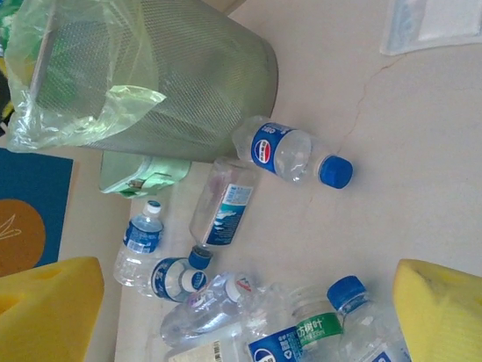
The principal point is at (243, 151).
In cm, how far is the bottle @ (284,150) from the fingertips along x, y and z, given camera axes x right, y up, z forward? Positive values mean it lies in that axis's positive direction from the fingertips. (4.2, 3.4, 26.7)
